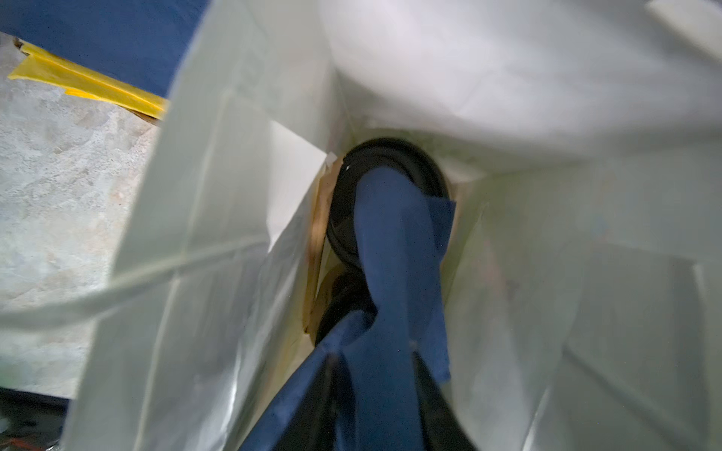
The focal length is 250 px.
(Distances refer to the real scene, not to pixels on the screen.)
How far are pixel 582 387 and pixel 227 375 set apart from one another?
0.389ft

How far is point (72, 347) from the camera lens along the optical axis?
30.1 centimetres

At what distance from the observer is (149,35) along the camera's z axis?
9.14 inches

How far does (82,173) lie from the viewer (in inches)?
11.21

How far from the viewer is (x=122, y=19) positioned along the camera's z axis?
226mm

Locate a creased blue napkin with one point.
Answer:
[394, 241]

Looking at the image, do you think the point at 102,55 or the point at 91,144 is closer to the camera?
the point at 102,55

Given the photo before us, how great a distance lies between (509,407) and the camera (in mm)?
109

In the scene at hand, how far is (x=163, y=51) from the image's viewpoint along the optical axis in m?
0.236

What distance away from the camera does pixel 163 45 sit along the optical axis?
0.235 m

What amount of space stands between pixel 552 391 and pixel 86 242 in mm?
444

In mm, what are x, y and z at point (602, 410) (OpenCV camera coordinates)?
(70, 54, 76)

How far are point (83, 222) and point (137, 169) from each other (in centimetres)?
8.6

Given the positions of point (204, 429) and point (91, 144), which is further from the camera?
point (91, 144)

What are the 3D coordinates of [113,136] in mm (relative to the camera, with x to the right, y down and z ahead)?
(-289, -90, 283)

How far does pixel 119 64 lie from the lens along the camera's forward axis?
0.753 ft

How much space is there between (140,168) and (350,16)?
0.345 m

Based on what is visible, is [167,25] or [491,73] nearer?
[491,73]
